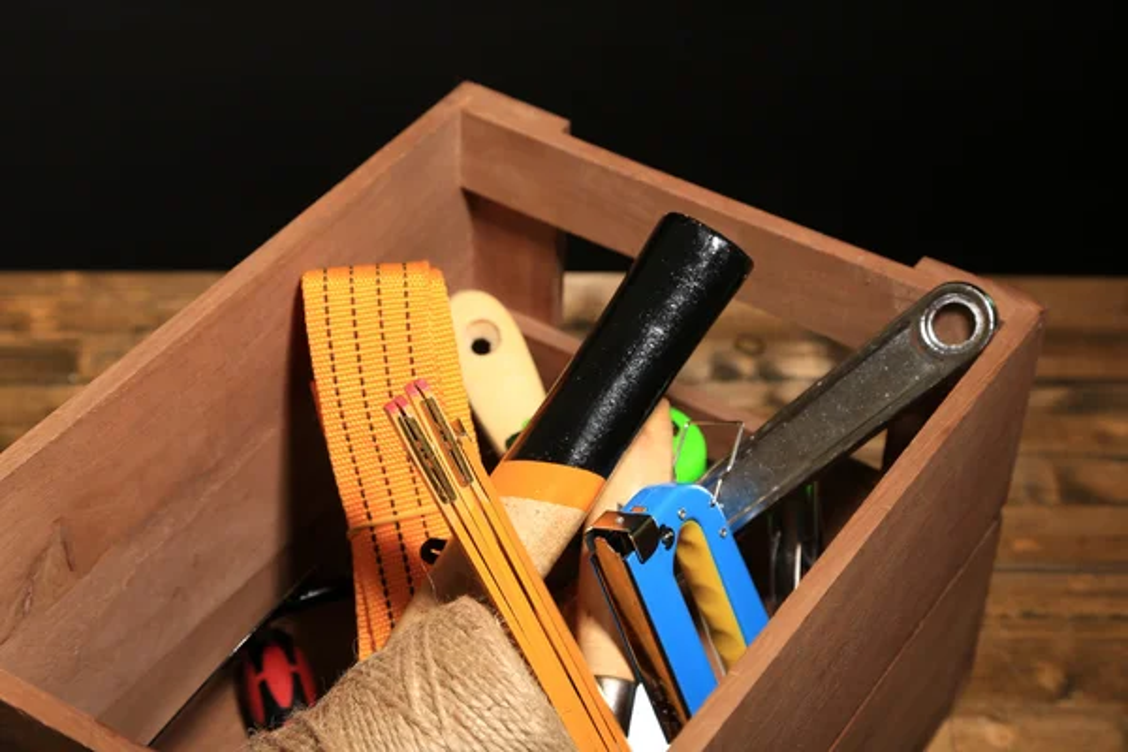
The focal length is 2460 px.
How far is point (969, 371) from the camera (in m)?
1.045
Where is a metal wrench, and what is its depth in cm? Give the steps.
Position in the image: (850, 403)
Opposite edges: (719, 504), (989, 297)
Size in pixels = sqrt((989 - 719)^2 + (504 - 297)^2) = 340 px
Actual size: about 14.5 cm
Distance from the camera = focal length * actual size / size in pixels = 2460 * 14.5 / 340 = 104.9 cm
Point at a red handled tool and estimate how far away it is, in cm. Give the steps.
Position in the image: (273, 679)
Opposite edges: (273, 728), (275, 628)
Size in pixels = sqrt((275 - 273)^2 + (728 - 628)^2) = 100 px
Actual size: about 4.7 cm
Distance from the camera = focal length * actual size / size in pixels = 2460 * 4.7 / 100 = 115.6 cm
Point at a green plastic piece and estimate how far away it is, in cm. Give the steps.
Position in the image: (689, 448)
Opposite edges: (679, 410), (694, 482)
Size in pixels = sqrt((694 - 679)^2 + (482 - 410)^2) = 74 px
Actual size: about 3.3 cm
Distance from the camera = focal length * actual size / size in pixels = 2460 * 3.3 / 74 = 109.7 cm
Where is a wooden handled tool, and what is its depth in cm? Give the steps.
Position in the image: (606, 395)
Opposite edges: (407, 621), (719, 234)
Size in pixels = sqrt((719 - 407)^2 + (621 - 234)^2) = 497 px
Actual size: about 21.1 cm
Distance from the camera = focal length * actual size / size in pixels = 2460 * 21.1 / 497 = 104.4 cm
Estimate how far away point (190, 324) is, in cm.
105.4
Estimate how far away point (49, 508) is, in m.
1.024
